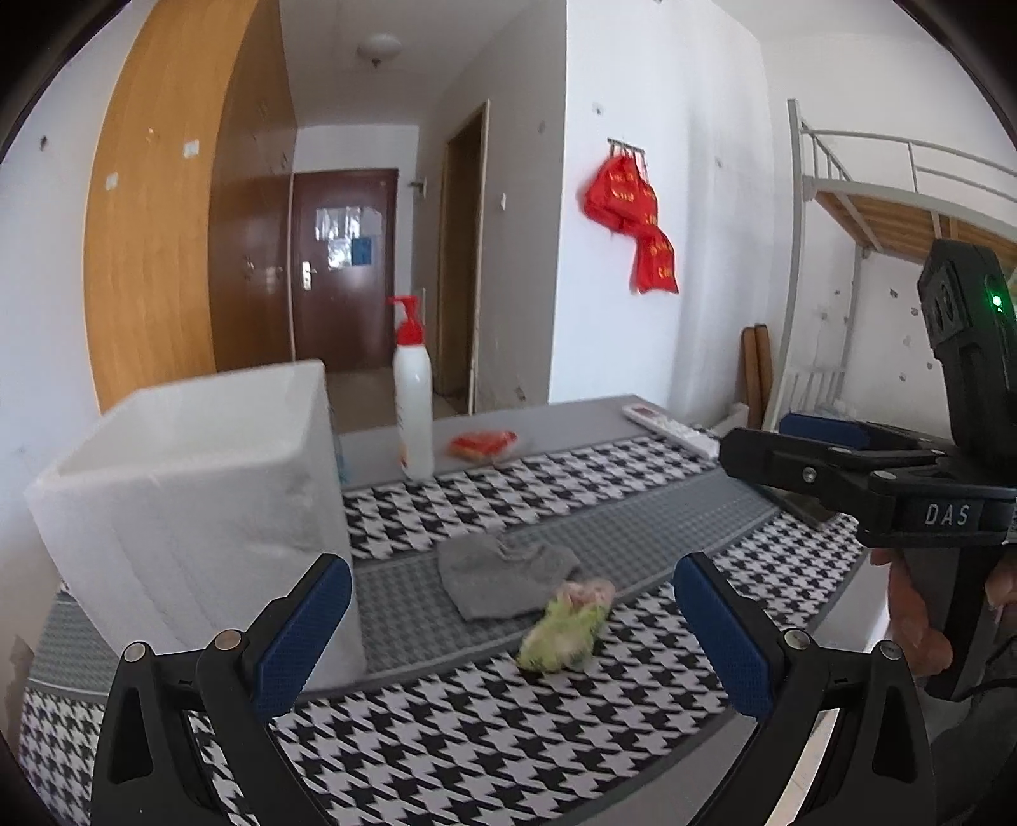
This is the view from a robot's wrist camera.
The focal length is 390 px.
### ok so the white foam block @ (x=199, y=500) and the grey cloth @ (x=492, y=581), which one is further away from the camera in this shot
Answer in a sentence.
Of the two, the white foam block @ (x=199, y=500) and the grey cloth @ (x=492, y=581), the farther is the grey cloth.

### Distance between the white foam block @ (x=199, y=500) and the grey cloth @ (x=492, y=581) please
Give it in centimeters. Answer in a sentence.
The distance of the white foam block @ (x=199, y=500) from the grey cloth @ (x=492, y=581) is about 21.1 centimeters.

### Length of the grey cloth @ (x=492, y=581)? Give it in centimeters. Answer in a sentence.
Taking its longest dimension, the grey cloth @ (x=492, y=581) measures about 9.8 centimeters.

